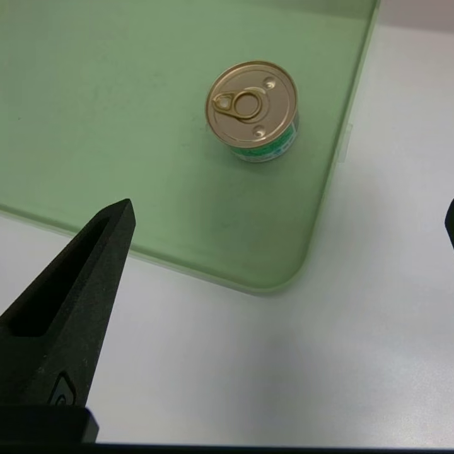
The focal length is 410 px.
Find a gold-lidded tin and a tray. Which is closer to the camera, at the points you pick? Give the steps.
Gold-lidded tin: at (251, 101), depth ≈ 28.9 cm
Tray: at (66, 131), depth ≈ 36.0 cm
Compare the depths: 28.9 < 36.0
Answer: gold-lidded tin
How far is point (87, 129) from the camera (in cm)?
35.5
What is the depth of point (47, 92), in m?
0.372
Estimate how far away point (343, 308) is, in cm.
28.4
